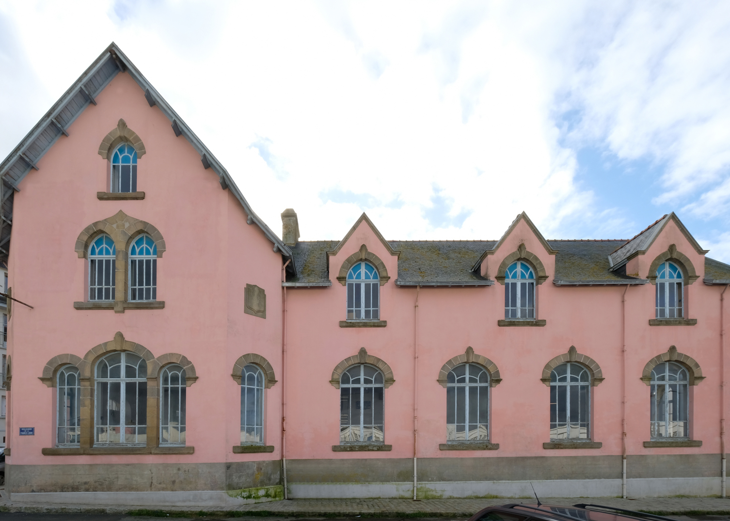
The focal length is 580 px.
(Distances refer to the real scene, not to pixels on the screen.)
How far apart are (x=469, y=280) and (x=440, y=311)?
134cm

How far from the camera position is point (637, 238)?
20122 mm

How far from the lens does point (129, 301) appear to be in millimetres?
16121

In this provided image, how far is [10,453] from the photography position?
51.8 ft

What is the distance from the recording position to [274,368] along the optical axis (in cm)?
1760

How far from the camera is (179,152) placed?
1656 cm

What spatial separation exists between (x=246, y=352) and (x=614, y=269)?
40.6 feet

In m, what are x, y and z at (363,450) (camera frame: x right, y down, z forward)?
(-0.05, 5.80, 17.67)

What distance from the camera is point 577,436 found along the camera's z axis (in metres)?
18.3

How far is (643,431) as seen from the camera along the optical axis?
1822cm

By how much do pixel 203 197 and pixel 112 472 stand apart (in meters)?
7.86

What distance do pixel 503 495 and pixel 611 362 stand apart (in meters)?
5.33

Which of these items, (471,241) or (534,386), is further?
(471,241)

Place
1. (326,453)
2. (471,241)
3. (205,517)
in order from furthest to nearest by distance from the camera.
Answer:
(471,241) → (326,453) → (205,517)

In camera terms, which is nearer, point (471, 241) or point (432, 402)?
point (432, 402)

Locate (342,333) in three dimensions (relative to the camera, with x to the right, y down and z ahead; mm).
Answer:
(-709, 2283, 18199)

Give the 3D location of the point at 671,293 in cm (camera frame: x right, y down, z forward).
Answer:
(992, 107, 1891)

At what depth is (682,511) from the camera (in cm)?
1596

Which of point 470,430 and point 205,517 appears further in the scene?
point 470,430

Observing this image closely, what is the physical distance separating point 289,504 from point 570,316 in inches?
404

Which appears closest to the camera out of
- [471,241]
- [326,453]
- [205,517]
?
[205,517]

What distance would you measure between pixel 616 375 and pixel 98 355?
50.8 feet

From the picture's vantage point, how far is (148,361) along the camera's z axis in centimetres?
1586
